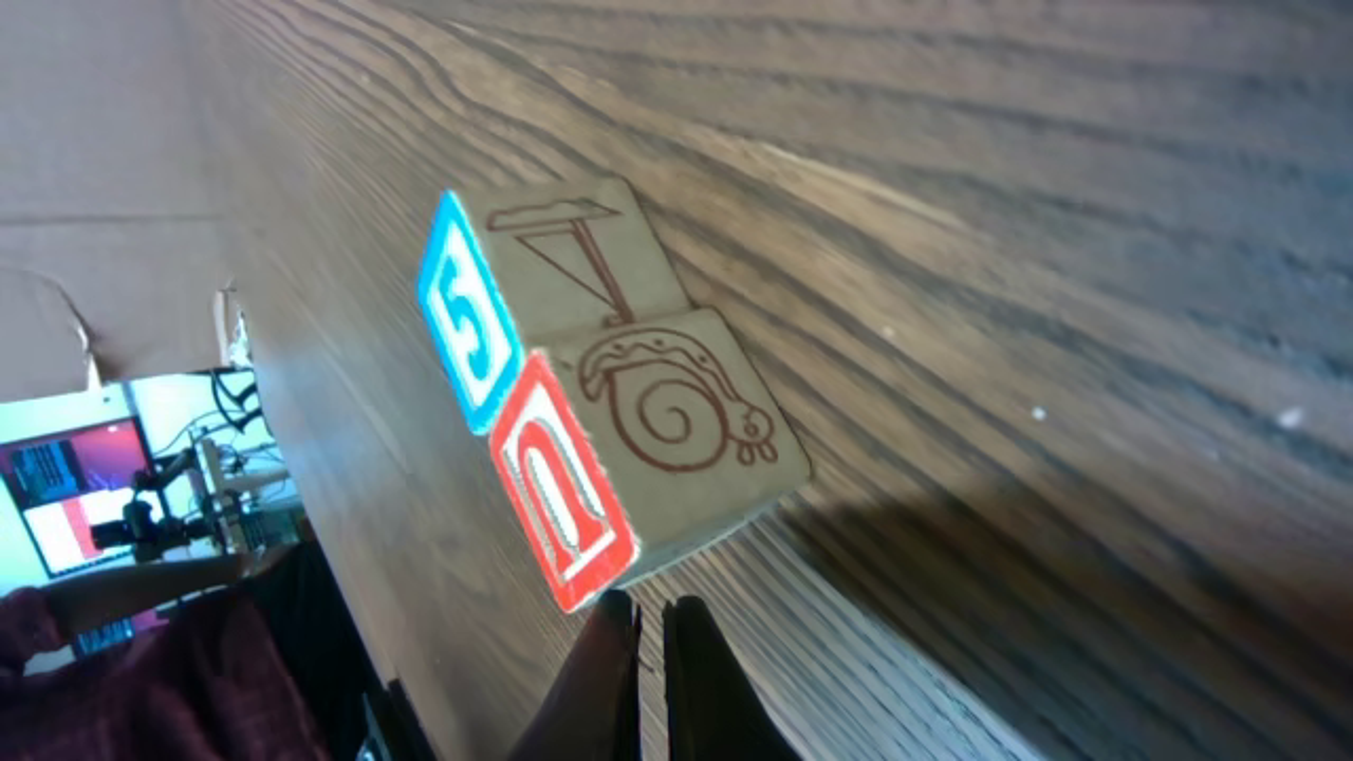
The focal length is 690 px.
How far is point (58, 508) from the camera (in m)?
2.046
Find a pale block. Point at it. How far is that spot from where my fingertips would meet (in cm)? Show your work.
Where the fingertips would meet: at (669, 628), depth: about 9.5 cm
Pale block: at (645, 451), depth: about 8.6 cm
Forward = object depth - fingertip depth = 8.6 - 9.5 = -0.9 cm
Right of the fingertips: about -0.3 cm
Down from the fingertips: about -2.5 cm
Total distance = sqrt(forward^2 + right^2 + down^2) = sqrt((-0.9)^2 + (-0.3)^2 + (-2.5)^2) = 2.7 cm
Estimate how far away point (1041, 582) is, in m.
0.073
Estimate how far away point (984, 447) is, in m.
0.075
